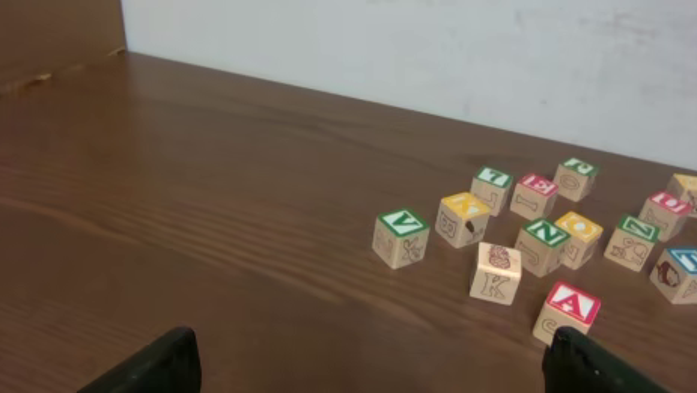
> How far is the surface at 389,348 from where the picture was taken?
around 30.5 centimeters
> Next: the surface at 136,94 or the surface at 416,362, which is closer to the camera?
the surface at 416,362
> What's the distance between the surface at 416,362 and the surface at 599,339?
around 13.1 centimeters
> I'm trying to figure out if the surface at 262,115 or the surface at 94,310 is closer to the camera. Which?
the surface at 94,310
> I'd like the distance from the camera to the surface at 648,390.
around 6.9 centimeters
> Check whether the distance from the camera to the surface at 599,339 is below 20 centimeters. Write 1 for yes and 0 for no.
0
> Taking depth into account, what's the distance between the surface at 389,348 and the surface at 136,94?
around 45.4 centimeters
